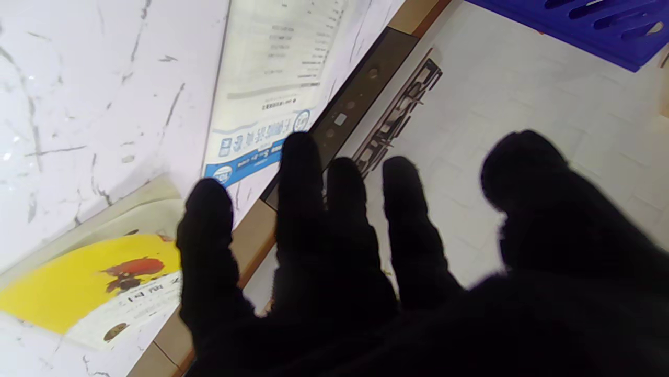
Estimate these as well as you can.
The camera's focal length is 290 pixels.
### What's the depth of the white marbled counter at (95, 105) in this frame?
184 mm.

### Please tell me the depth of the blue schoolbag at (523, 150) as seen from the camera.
I can't see the blue schoolbag here.

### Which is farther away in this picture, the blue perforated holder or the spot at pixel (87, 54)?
The blue perforated holder.

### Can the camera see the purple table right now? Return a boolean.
False

